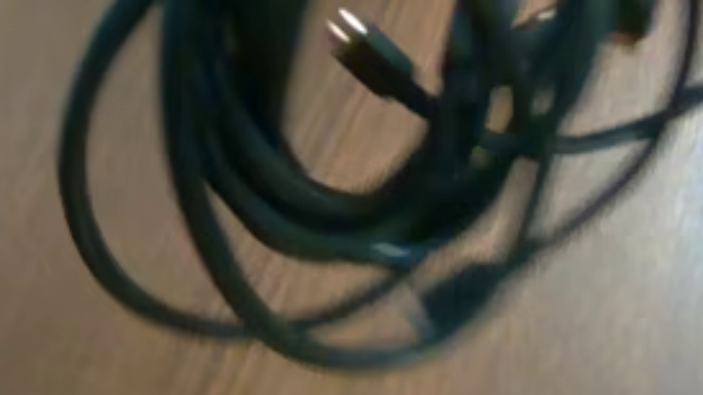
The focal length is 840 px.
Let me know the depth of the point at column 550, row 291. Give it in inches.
Roughly 16.7 inches from the viewpoint.
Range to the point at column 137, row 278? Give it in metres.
Looks like 0.454 metres.
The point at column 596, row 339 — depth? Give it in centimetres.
Looks like 41.0 centimetres.
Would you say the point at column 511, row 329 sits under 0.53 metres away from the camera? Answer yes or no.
Yes
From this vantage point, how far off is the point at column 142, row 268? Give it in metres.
0.456 metres or so.
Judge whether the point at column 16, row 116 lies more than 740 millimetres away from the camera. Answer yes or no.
No
